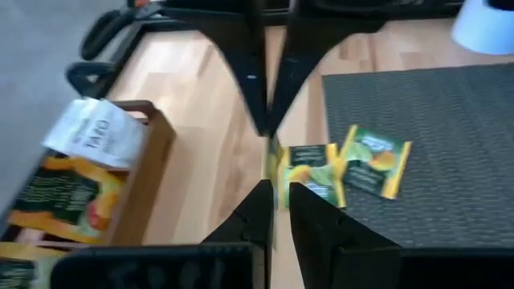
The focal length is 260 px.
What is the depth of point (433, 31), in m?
0.393
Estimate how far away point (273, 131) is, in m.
0.137
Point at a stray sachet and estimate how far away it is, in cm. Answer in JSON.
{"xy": [373, 153], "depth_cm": 28.8}
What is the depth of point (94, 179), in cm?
24.9
